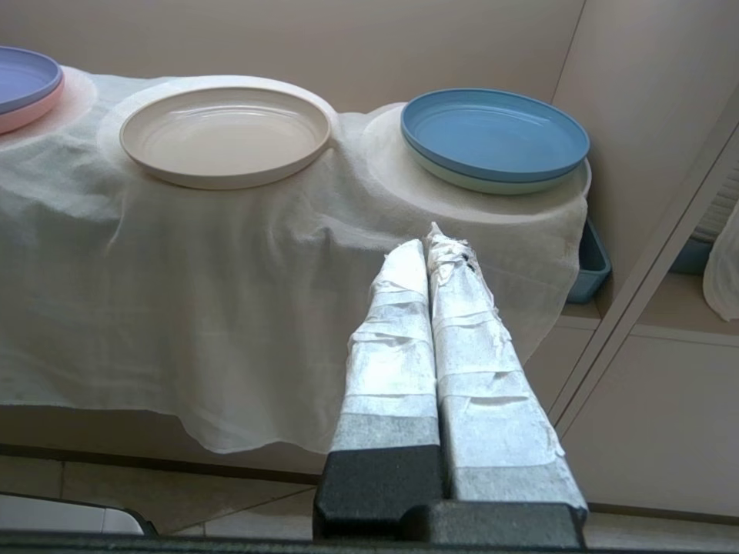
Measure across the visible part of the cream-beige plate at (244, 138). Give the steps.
Physical size ≈ 19.5 cm
Edge pixels: (120, 138), (328, 138)
Size in the image = 328 - 120 = 208 px
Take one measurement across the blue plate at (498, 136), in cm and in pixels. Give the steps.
Physical size ≈ 19.1 cm
Edge pixels: (401, 122), (588, 149)
Size in the image = √((588 - 401)² + (149 - 122)²) = 189 px
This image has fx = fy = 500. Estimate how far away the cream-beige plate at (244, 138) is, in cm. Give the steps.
Depth = focal length · physical size / size in the image = 500 · 19.5 / 208 = 46.9 cm
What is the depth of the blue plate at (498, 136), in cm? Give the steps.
Depth = focal length · physical size / size in the image = 500 · 19.1 / 189 = 50.5 cm
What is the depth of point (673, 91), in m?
0.40
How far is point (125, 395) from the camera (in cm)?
51.7
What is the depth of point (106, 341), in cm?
47.9
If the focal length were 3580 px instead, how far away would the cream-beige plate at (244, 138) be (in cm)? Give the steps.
Depth = focal length · physical size / size in the image = 3580 · 19.5 / 208 = 335.6 cm
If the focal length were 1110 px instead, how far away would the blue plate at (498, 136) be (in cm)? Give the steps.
Depth = focal length · physical size / size in the image = 1110 · 19.1 / 189 = 112.2 cm
